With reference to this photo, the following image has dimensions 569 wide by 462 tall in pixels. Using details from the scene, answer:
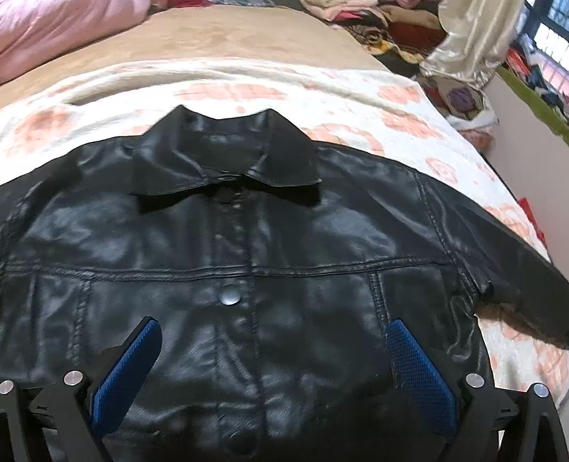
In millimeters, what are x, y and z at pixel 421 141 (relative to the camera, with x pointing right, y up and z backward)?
(245, 161, -436)

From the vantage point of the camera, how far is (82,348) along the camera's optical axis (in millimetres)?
143

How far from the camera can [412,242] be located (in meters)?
0.250

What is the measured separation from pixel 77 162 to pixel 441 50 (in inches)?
76.27

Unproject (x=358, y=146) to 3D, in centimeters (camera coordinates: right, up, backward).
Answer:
(10.6, 12.0, -37.3)

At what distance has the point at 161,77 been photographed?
0.389m

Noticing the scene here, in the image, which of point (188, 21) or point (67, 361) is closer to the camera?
point (67, 361)

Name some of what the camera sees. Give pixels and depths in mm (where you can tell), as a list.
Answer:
- black leather jacket [238, 255]: 219 mm
- cream curtain [475, 25]
- pink quilt [30, 17]

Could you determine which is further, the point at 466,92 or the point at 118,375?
the point at 466,92

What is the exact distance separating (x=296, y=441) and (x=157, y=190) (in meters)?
0.223

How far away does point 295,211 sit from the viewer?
257mm

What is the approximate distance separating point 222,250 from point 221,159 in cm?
10.2

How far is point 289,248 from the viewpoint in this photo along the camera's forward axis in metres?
0.233

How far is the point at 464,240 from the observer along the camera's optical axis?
25.3 centimetres

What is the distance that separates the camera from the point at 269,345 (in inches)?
7.03

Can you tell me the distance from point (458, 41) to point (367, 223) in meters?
1.768

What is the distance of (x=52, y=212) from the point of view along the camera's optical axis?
19.1 cm

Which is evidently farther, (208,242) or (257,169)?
(257,169)
